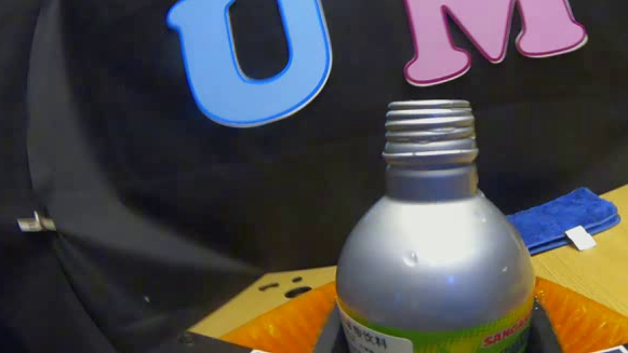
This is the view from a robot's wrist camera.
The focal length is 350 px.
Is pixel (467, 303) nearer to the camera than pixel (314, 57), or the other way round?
Pixel (467, 303).

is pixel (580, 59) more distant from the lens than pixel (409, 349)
Yes.

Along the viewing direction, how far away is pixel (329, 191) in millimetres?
601 mm.

